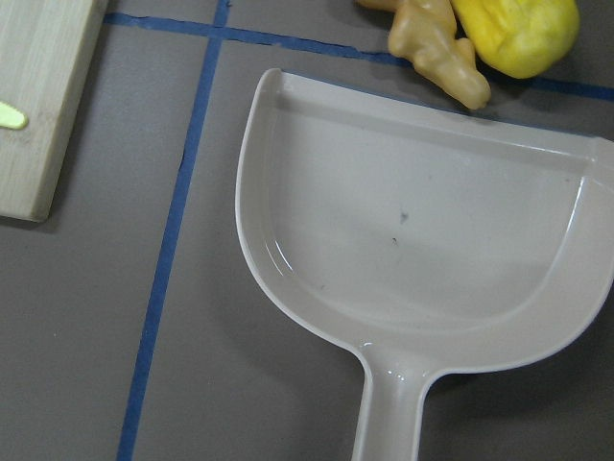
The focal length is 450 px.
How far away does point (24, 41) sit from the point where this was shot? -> The depth is 30.5 centimetres.
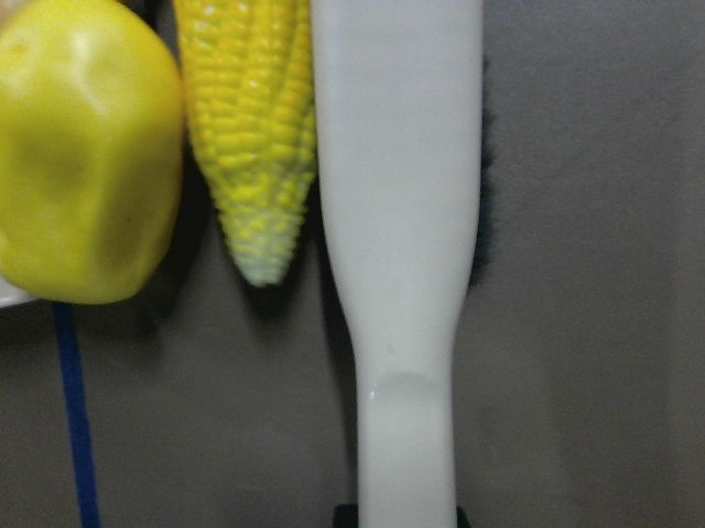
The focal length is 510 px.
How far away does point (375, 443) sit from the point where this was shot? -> The depth is 12.2 centimetres.
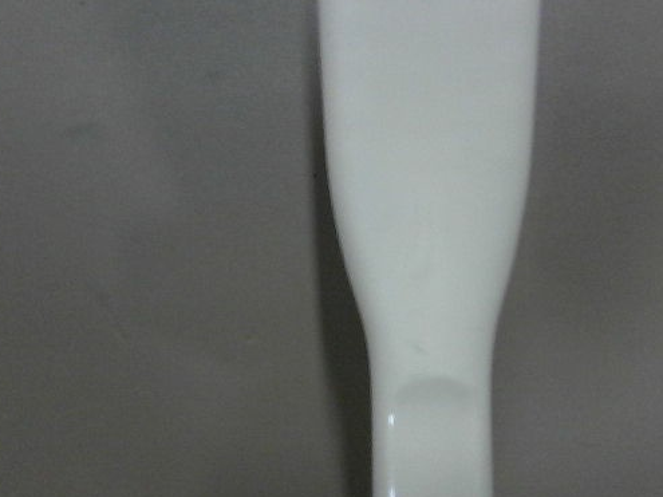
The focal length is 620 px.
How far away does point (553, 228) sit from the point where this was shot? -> The depth is 21.2 centimetres.
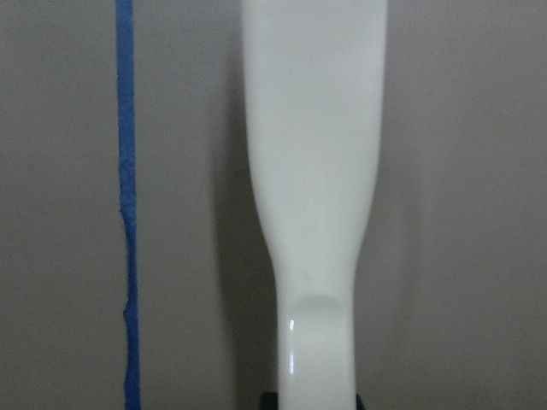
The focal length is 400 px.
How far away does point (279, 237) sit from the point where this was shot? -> The depth is 15.3 centimetres.
